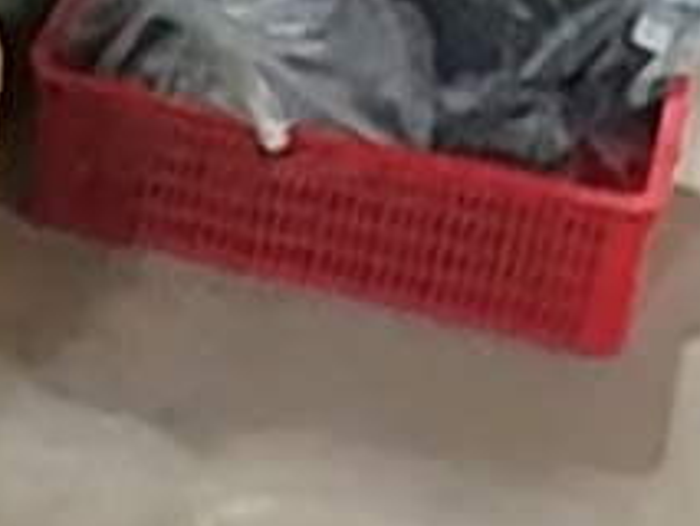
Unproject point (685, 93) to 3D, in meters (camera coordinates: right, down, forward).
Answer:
(0.346, -0.176, 2.491)

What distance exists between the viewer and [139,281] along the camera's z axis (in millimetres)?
2446

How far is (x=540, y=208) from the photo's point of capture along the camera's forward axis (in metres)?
2.39

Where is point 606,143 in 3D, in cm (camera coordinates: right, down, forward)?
(25.9, -12.3, 243.2)

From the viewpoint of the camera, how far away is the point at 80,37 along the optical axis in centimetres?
239.9

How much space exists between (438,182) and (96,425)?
448 millimetres

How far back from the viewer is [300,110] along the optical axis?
233.1 cm

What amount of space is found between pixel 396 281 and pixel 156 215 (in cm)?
26.3

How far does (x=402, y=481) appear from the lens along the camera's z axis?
7.456 ft

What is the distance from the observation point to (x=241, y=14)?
2.35 meters

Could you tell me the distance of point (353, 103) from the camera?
91.95 inches

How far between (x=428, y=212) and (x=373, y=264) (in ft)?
0.32

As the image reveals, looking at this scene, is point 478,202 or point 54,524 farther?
point 478,202

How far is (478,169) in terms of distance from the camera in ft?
7.71

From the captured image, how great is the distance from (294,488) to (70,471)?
0.23m

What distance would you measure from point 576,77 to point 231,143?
1.161 feet

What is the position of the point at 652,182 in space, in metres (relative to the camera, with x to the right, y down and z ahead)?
(0.308, -0.083, 2.459)

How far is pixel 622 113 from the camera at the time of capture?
8.036ft

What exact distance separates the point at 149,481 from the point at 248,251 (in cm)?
40.2
